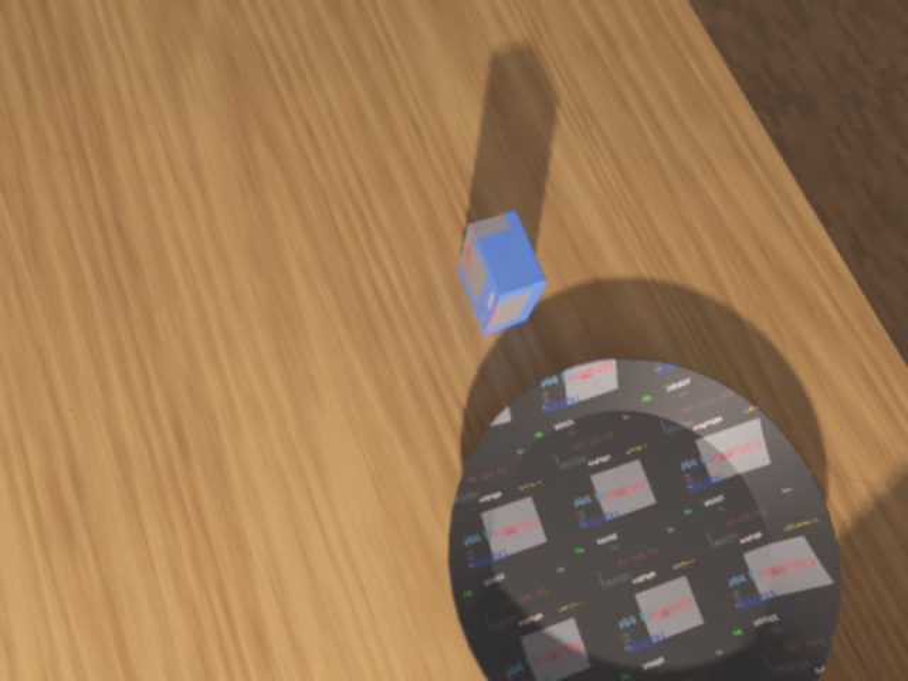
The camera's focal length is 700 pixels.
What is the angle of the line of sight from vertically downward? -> ~17°
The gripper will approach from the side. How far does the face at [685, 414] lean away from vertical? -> ~46°
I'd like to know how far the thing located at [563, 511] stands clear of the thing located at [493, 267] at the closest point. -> ~4.2 centimeters
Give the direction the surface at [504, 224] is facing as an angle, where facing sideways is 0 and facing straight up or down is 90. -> ~90°
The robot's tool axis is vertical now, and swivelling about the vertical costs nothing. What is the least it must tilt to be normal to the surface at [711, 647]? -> ~0°
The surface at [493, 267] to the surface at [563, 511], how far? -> ~14.8 centimeters
